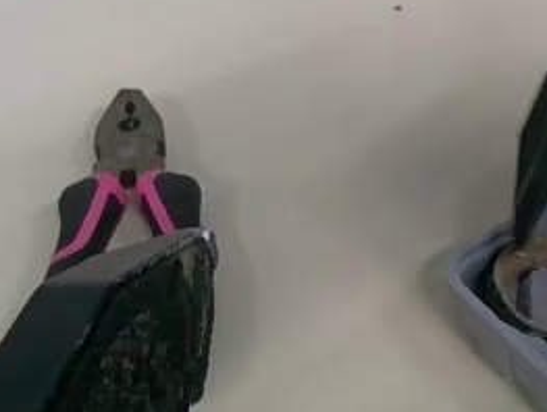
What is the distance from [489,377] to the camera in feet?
0.819

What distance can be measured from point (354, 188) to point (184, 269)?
22.5cm

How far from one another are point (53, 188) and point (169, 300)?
0.241 metres

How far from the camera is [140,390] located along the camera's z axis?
8.0cm

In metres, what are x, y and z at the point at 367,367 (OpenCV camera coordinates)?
(0.029, 0.050, 0.255)

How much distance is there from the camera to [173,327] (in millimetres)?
91

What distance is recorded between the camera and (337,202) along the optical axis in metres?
0.310

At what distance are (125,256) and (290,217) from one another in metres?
0.217

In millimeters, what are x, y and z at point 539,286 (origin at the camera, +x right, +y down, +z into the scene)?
(86, 26, 258)

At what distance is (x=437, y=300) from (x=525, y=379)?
4.2cm

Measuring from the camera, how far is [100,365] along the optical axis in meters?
0.071

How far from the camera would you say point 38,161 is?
331 mm

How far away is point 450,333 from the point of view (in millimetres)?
263

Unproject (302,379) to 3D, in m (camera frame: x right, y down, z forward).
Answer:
(0.010, 0.052, 0.253)

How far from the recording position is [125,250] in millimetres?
91

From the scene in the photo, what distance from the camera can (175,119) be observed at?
0.351m
